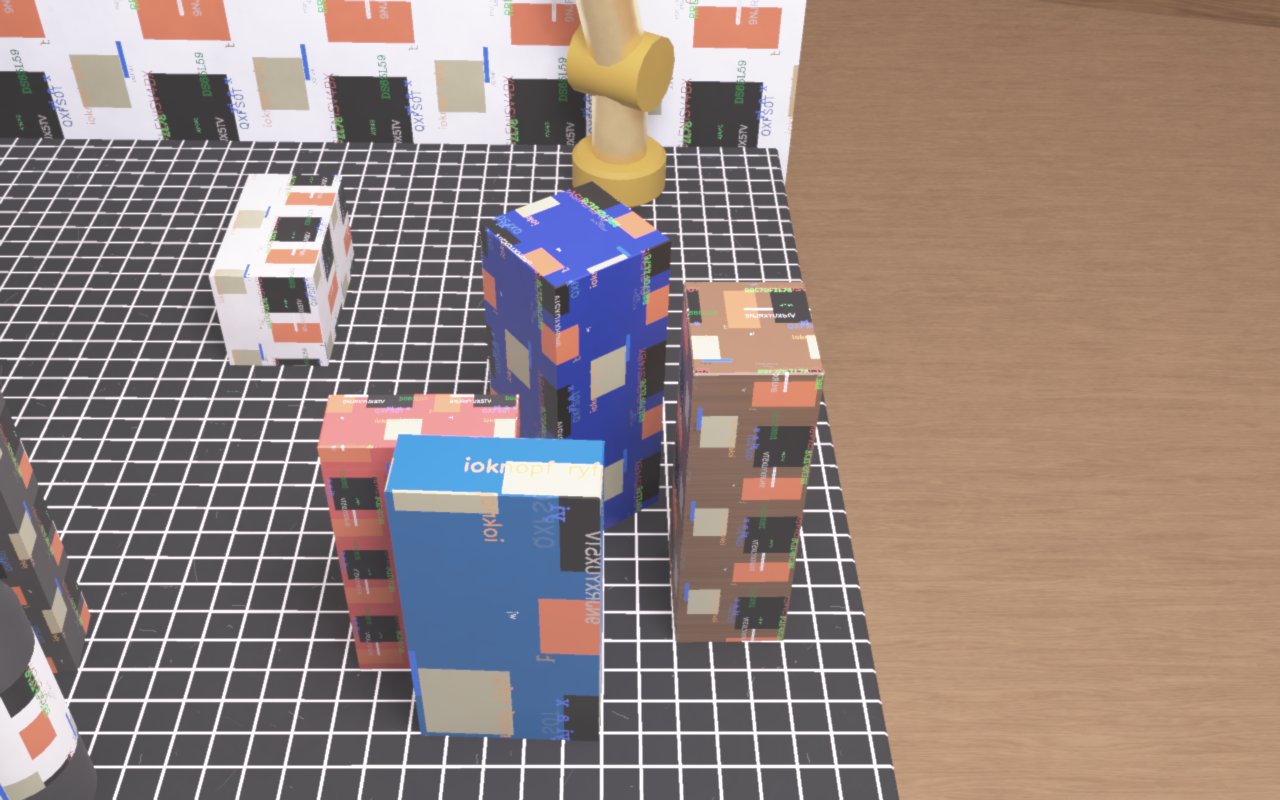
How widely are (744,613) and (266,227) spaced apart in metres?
0.447

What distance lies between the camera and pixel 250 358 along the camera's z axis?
93.0cm

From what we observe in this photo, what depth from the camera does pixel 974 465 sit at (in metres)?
2.213

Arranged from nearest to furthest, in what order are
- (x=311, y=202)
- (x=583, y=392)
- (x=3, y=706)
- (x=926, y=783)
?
(x=3, y=706)
(x=583, y=392)
(x=311, y=202)
(x=926, y=783)

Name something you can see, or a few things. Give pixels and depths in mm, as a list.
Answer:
- box (582,331): 704 mm

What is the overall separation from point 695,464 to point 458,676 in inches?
6.47

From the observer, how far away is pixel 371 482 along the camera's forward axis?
0.639m

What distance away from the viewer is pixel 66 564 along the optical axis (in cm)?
72.5

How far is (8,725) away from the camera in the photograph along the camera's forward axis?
1.954ft

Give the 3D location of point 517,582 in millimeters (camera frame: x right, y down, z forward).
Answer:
(-58, 87, 620)

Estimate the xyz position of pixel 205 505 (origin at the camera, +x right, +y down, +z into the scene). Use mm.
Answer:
(-278, 68, 831)

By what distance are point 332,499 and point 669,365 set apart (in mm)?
356

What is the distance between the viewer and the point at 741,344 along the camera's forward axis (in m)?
0.639

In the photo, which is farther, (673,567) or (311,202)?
(311,202)

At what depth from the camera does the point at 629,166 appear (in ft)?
3.561

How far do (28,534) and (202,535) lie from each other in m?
0.149

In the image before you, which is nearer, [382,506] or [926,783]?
[382,506]

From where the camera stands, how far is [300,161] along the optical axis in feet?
3.755
